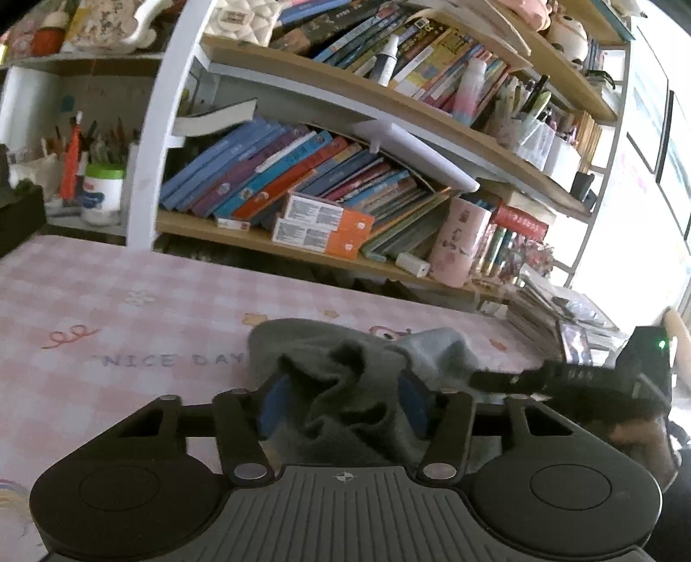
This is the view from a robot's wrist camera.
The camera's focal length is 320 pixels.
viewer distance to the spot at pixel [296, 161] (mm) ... 507
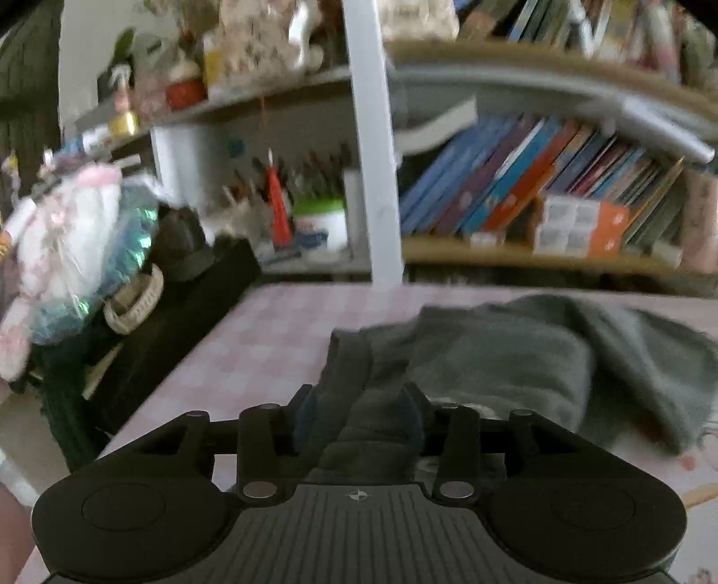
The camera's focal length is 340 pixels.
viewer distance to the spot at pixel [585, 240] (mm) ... 393
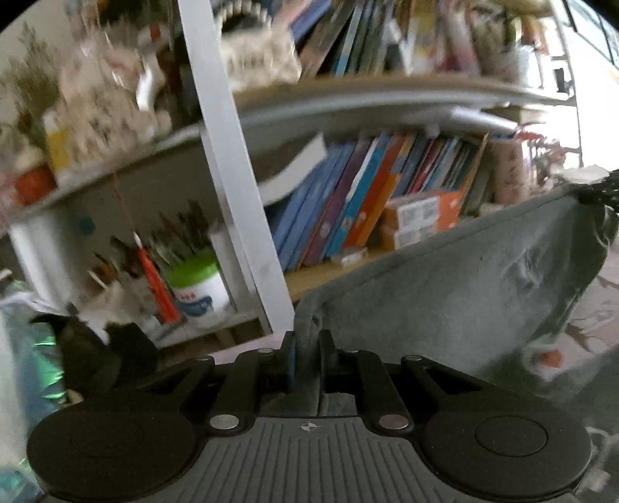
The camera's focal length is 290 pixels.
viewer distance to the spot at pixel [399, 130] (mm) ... 479
